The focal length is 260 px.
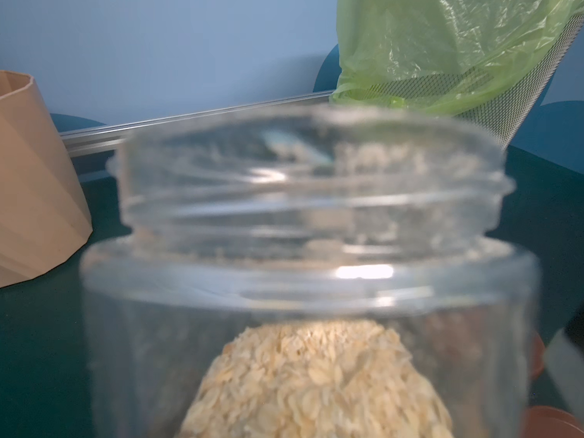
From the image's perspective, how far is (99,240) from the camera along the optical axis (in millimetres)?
357

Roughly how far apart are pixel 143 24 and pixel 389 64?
0.383m

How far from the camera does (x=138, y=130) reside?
45.4 cm

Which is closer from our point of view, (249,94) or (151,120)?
(151,120)

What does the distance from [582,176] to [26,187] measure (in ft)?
2.925

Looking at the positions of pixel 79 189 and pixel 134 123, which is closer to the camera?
pixel 79 189

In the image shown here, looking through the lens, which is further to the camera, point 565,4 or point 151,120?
point 151,120

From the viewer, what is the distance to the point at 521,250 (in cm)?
35.6

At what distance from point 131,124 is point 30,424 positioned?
1.309 ft

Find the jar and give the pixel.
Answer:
[308,290]

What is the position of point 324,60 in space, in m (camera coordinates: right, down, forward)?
(0.072, -0.320, 0.586)

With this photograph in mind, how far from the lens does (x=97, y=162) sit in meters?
0.469

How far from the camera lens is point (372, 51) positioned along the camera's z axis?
0.273 metres

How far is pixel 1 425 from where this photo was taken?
0.203 meters

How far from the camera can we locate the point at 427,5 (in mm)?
228

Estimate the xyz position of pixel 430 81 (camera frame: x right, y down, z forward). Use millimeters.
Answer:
(131, -121, 251)

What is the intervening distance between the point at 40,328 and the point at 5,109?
0.197m

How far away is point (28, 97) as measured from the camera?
262 mm
